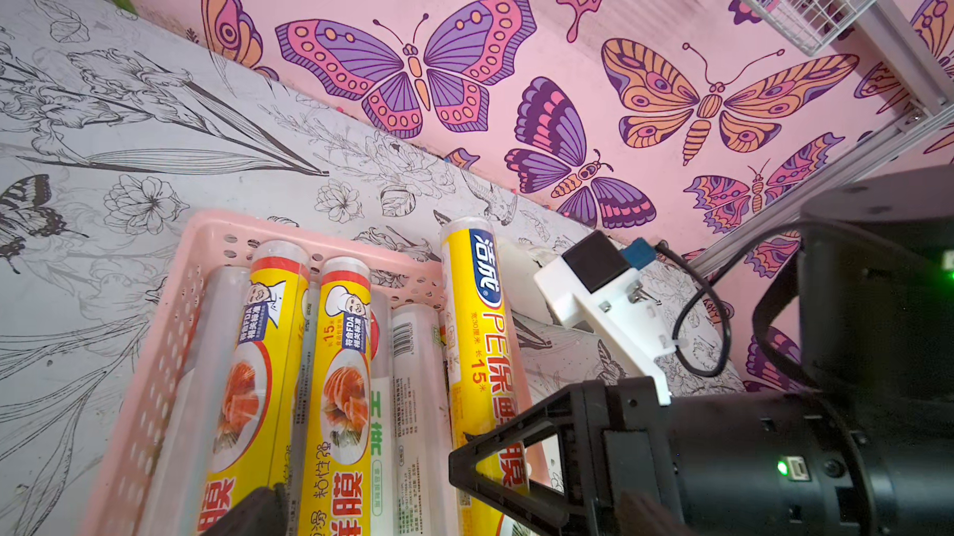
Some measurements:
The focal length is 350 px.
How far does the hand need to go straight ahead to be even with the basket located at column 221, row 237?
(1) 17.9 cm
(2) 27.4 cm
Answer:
1
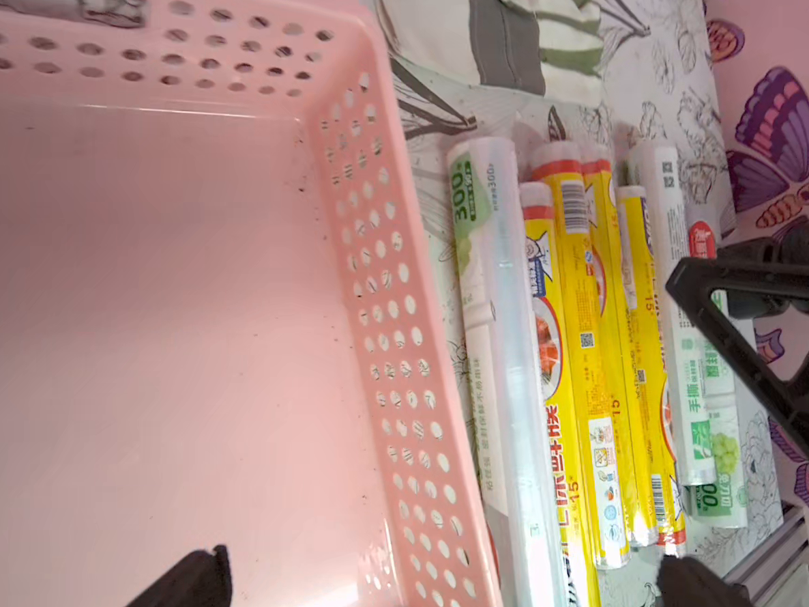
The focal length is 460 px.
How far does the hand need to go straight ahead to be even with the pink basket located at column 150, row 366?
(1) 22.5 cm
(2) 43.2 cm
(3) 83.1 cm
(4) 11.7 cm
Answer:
4
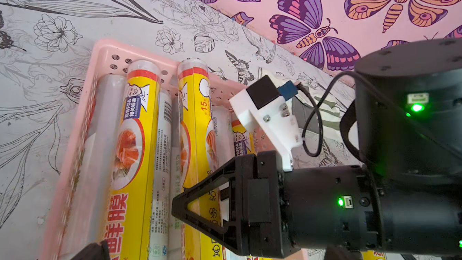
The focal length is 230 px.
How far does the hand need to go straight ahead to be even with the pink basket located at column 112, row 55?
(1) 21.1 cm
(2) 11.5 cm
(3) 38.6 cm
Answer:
1
